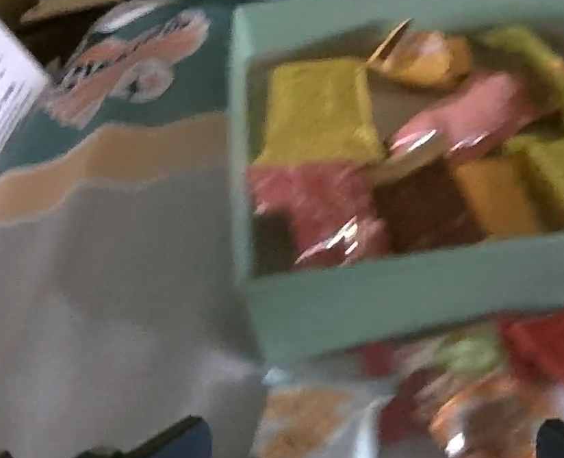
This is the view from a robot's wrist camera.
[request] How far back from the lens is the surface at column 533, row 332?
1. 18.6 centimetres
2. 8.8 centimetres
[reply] 1.
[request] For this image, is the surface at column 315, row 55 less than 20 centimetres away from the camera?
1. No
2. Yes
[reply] 1.
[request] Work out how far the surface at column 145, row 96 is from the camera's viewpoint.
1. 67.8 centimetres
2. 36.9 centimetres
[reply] 2.
